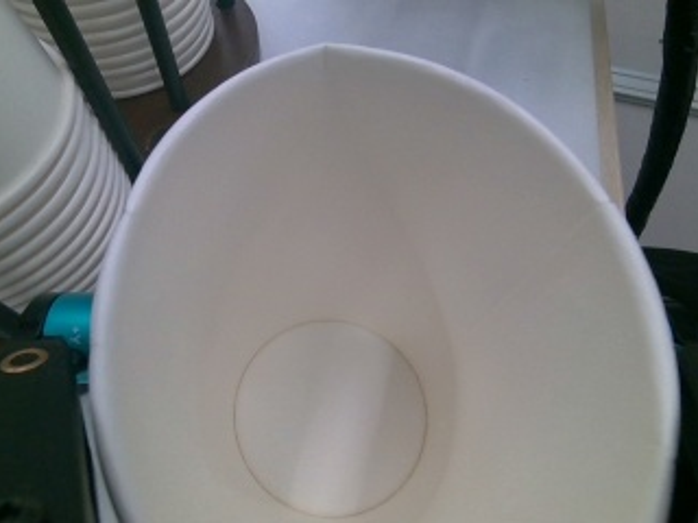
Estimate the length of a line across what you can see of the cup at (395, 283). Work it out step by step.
Physical size: about 8.0 cm
Endpoints: (99, 283), (653, 283)
Size in the image = 653 - 99 = 554 px
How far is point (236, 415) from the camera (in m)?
0.125
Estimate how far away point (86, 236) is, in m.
0.130
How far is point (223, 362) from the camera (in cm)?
11.4
